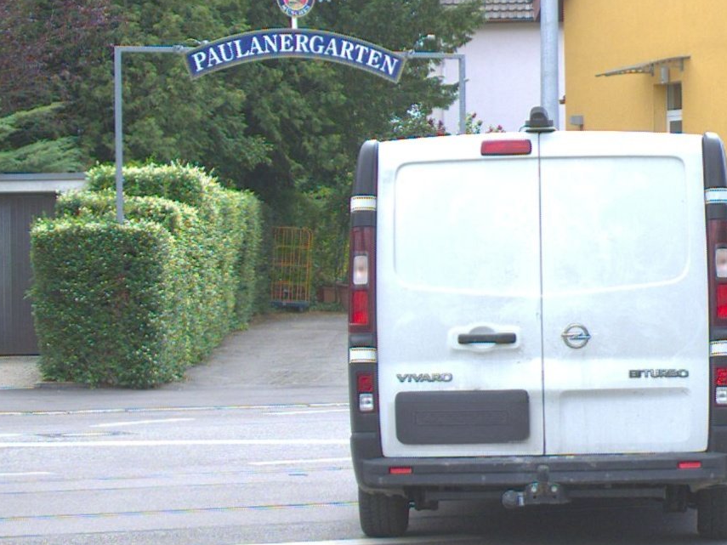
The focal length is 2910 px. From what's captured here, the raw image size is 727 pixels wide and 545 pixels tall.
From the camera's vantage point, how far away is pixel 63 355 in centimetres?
3937

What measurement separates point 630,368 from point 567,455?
18.8 inches

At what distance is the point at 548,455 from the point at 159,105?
1327 inches

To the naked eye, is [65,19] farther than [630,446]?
Yes

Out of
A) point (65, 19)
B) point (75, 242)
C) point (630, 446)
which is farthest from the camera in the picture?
point (65, 19)

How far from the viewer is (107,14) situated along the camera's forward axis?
44143 millimetres

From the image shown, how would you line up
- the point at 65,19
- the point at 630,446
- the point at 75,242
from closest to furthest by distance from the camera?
1. the point at 630,446
2. the point at 75,242
3. the point at 65,19

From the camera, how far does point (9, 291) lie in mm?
39553

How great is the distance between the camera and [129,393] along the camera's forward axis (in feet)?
112

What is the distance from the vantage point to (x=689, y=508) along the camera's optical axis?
13.0m

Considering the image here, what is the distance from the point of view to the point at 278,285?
48.4 m

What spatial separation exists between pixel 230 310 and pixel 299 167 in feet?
41.9

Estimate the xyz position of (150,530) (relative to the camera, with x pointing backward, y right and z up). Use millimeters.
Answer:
(-15023, -1092, -1314)

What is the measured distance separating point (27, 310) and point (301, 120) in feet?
37.2

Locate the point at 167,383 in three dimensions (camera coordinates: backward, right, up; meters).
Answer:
(-34.46, -2.30, -1.30)

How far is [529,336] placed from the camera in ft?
42.6

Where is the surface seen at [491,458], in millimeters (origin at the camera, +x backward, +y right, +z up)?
(-13014, 573, -825)

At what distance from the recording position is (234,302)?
3972 centimetres

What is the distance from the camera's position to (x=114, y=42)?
4708cm

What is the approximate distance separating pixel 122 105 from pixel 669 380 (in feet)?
114

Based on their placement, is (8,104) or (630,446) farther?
(8,104)

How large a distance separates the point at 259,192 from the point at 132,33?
3919mm
